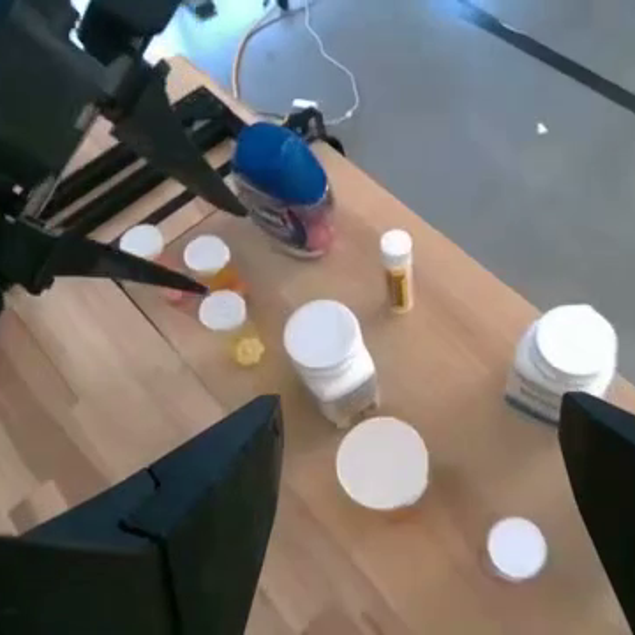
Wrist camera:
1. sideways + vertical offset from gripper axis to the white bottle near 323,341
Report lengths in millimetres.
left by 38 mm, down by 58 mm
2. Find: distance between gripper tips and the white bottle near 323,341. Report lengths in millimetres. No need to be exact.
185 mm
